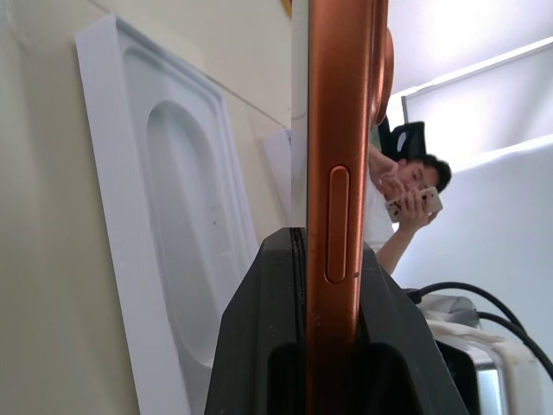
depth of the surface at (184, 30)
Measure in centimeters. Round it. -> 24
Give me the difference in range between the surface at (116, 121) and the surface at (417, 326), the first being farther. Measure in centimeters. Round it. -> 9
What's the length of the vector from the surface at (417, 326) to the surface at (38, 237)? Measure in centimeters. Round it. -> 12
